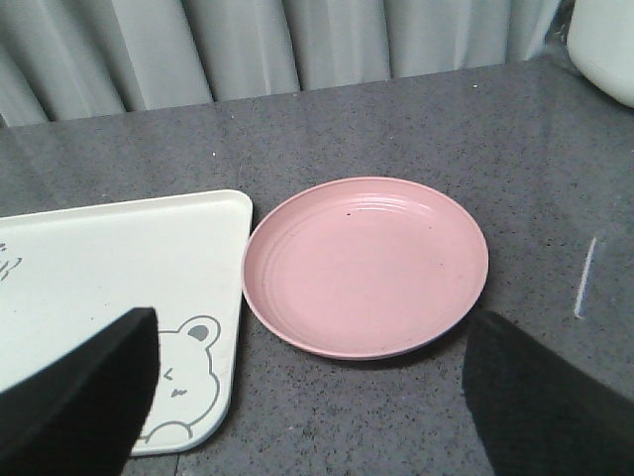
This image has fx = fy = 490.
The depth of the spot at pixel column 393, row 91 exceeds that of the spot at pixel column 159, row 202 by 14.6 centimeters.
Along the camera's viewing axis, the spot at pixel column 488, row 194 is 48.0 centimeters out.
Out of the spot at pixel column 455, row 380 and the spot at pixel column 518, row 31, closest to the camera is the spot at pixel column 455, row 380.
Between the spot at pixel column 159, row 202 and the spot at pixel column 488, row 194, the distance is 33.7 centimeters.
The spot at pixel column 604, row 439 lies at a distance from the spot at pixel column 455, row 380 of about 28.5 centimeters.
